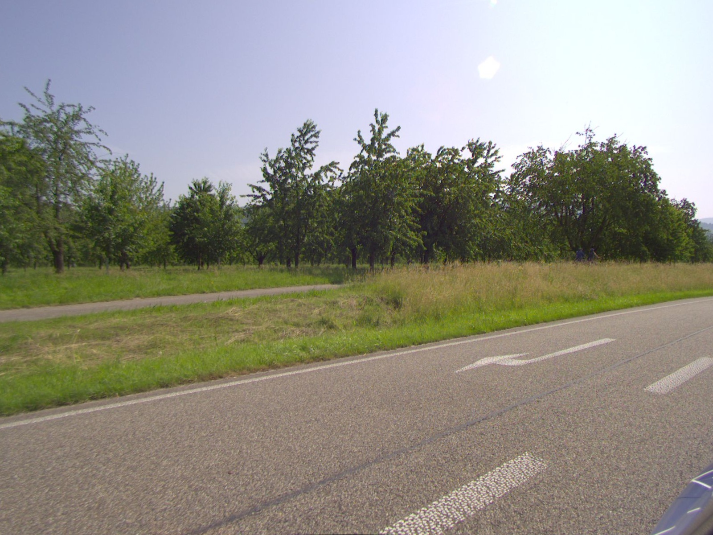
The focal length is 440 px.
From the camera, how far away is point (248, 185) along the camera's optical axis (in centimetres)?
2833

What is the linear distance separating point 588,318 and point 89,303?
46.1ft

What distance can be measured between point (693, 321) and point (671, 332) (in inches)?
113

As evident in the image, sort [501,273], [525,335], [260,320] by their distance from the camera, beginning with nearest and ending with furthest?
[525,335]
[260,320]
[501,273]

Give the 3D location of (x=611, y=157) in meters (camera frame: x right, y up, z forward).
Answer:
(22.73, 9.46, 39.71)

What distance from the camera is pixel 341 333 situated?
9129mm

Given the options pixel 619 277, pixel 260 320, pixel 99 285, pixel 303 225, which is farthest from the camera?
pixel 303 225

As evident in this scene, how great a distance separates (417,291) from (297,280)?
6.34m

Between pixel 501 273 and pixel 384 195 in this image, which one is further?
pixel 384 195

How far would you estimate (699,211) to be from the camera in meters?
63.4

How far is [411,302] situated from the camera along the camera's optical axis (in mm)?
11586

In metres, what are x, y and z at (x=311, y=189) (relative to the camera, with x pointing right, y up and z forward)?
(-2.92, 4.89, 28.64)

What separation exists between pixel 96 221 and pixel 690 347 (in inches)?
819

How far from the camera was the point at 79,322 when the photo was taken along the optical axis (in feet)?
29.9

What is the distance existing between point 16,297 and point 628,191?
126ft

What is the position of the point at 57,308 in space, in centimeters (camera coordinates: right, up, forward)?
(-793, -104, 1164)

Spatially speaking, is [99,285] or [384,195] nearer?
[99,285]

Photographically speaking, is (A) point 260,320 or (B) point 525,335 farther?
(A) point 260,320

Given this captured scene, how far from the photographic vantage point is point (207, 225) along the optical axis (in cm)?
2461

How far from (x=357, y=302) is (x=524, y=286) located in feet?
27.0

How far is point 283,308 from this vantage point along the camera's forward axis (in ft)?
37.3

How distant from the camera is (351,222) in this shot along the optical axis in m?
23.8

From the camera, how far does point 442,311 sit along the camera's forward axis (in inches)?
484
